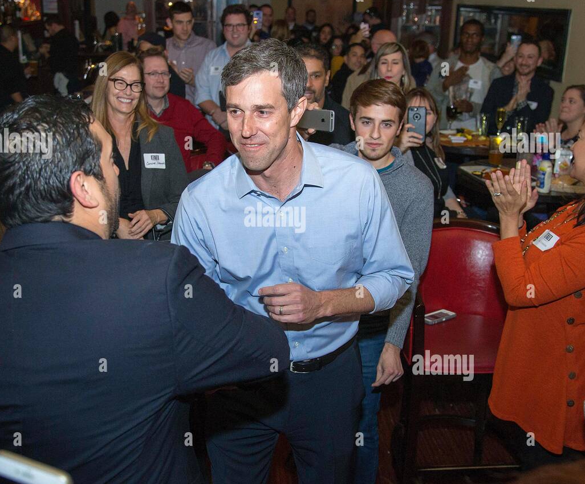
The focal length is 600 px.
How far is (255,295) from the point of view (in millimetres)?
1716

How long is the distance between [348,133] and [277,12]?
11674 mm

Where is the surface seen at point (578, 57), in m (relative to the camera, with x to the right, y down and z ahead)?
(2.77, -1.79, 5.88)

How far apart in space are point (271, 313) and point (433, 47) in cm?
834

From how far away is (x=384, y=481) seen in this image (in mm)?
2600

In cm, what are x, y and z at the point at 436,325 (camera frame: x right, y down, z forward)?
(62, 36, 259)

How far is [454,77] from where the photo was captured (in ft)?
19.2

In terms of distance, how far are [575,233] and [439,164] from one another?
1447 millimetres

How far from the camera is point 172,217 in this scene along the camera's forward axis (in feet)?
8.51

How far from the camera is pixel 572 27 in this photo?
237 inches

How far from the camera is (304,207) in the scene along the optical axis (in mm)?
1673

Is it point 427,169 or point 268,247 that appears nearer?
point 268,247

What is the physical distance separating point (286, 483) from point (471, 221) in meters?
1.40

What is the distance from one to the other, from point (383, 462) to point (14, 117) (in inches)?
88.7

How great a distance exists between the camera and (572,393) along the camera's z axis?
6.65 feet

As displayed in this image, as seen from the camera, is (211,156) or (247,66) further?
(211,156)

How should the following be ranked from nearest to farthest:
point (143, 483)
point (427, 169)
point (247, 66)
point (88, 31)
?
point (143, 483), point (247, 66), point (427, 169), point (88, 31)

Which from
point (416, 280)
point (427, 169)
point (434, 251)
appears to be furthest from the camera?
point (427, 169)

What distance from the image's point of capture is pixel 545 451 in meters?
2.12

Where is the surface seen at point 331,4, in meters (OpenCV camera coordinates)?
(0.92, -5.60, 14.17)

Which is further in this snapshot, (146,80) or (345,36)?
(345,36)

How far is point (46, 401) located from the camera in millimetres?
946

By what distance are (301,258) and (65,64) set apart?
6.51 metres
